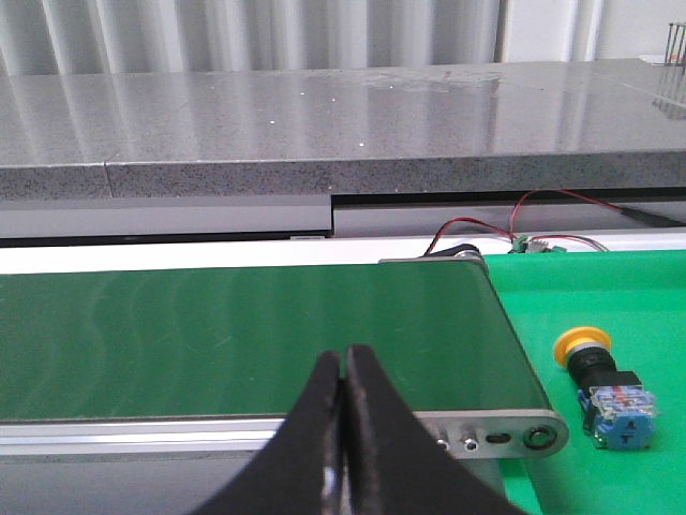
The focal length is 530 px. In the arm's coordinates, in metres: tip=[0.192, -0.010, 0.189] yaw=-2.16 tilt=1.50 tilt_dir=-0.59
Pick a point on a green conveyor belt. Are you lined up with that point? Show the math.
Green conveyor belt: pixel (247, 338)
Going straight down, the gripper lands: below the picture
Gap right in the picture ≈ -0.063 m
Gap up in the picture ≈ 0.170 m
Picture right, in the arm's axes = (cos(yaw), sin(yaw)) = (cos(-2.16), sin(-2.16)) = (-0.556, -0.831)
Picture up, in the arm's axes = (-sin(yaw), cos(yaw)) = (0.831, -0.556)
Move = gap right · picture right + gap up · picture up = -0.063 · (-0.556, -0.831) + 0.170 · (0.831, -0.556) = (0.176, -0.042) m
Goal = tip + move = (0.192, -0.010) + (0.176, -0.042) = (0.368, -0.052) m
Distance to move = √(0.176² + (-0.042)²) = 0.181 m
Lined up (within 0.02 m)? 0.181 ≥ 0.02, so no
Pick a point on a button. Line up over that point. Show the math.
Button: pixel (602, 384)
Going straight down, the gripper lands: below the picture
Gap right in the picture ≈ 0.150 m
Gap up in the picture ≈ 0.168 m
Picture right, in the arm's axes = (cos(yaw), sin(yaw)) = (cos(-2.16), sin(-2.16)) = (-0.556, -0.831)
Picture up, in the arm's axes = (-sin(yaw), cos(yaw)) = (0.831, -0.556)
Move = gap right · picture right + gap up · picture up = 0.150 · (-0.556, -0.831) + 0.168 · (0.831, -0.556) = (0.056, -0.218) m
Goal = tip + move = (0.192, -0.010) + (0.056, -0.218) = (0.248, -0.228) m
Distance to move = √(0.056² + (-0.218)²) = 0.225 m
Already lined up (within 0.02 m)? 0.225 ≥ 0.02, so no
